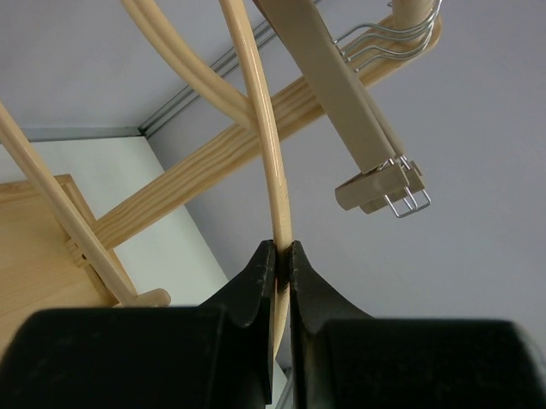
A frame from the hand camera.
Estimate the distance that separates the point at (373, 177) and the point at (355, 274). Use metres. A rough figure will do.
0.56
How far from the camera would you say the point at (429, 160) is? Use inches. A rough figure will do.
26
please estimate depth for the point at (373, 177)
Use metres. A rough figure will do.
0.26
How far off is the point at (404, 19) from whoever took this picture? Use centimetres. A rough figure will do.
24
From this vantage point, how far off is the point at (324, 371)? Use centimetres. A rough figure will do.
3
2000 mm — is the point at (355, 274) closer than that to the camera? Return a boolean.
true
